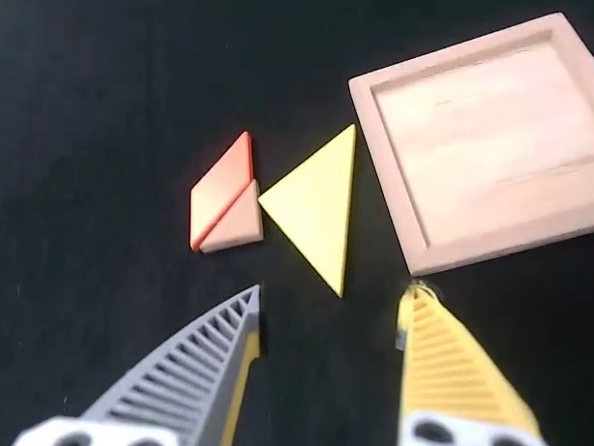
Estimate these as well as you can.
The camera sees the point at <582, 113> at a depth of 21.4 centimetres.
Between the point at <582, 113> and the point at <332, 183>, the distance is 12.4 centimetres.
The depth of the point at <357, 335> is 20.3 centimetres.
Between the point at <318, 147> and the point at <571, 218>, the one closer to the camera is the point at <571, 218>.
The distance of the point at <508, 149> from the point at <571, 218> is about 4.3 centimetres.
